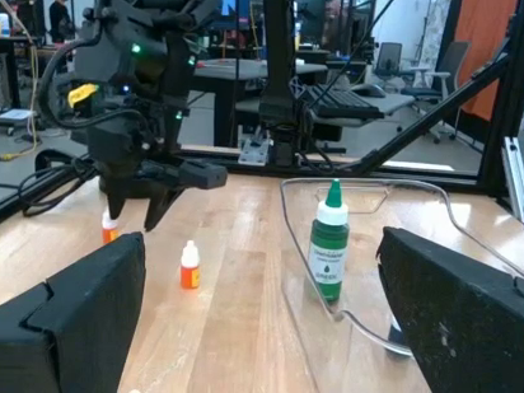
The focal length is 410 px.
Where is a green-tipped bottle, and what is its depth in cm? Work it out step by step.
Location: (328, 232)
Endpoints: (323, 295), (335, 179)
Size in the image = sqrt((335 - 323)^2 + (295 - 179)^2) = 117 px
Physical size: about 11.6 cm
Depth = focal length * physical size / size in the image = 410 * 11.6 / 117 = 40.6 cm
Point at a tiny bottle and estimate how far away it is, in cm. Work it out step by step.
Location: (190, 258)
Endpoints: (190, 241), (190, 288)
Size in the image = 288 - 241 = 47 px
Physical size: about 4.8 cm
Depth = focal length * physical size / size in the image = 410 * 4.8 / 47 = 41.9 cm
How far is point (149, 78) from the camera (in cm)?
39.5
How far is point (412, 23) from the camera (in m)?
4.292
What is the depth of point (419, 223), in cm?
59.9
